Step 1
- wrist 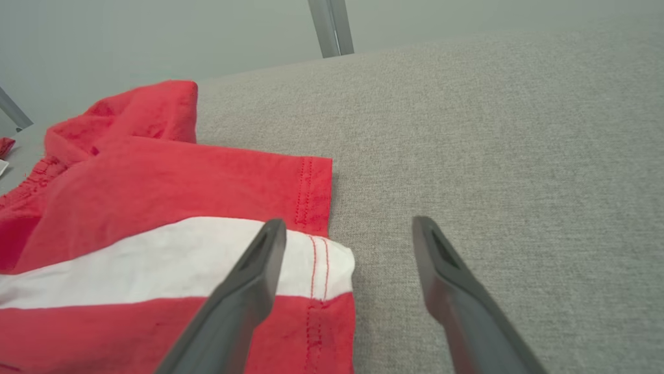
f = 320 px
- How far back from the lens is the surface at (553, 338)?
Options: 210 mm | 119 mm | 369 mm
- 119 mm
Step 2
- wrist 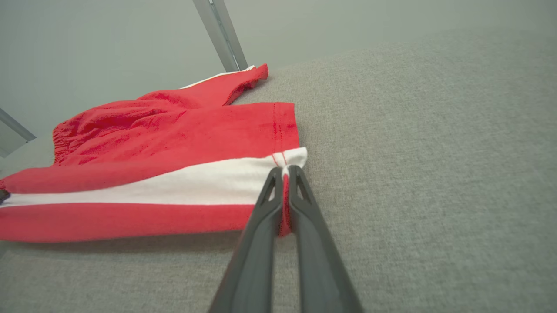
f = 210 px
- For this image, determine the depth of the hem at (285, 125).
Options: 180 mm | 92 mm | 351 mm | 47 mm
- 180 mm
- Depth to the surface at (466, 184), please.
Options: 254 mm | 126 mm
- 126 mm
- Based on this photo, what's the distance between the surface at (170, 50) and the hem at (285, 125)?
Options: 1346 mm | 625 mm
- 625 mm
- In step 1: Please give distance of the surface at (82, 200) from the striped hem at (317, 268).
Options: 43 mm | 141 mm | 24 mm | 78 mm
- 141 mm
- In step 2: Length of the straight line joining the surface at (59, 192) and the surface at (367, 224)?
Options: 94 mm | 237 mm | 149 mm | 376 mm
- 237 mm
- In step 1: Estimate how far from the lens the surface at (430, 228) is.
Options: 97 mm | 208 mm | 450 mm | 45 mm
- 97 mm
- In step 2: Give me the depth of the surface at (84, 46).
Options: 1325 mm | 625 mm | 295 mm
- 625 mm
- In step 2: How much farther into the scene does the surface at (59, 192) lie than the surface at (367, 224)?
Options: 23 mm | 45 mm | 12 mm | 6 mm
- 45 mm
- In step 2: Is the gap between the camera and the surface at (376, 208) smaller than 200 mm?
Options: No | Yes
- Yes
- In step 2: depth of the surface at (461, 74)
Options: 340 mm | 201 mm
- 201 mm
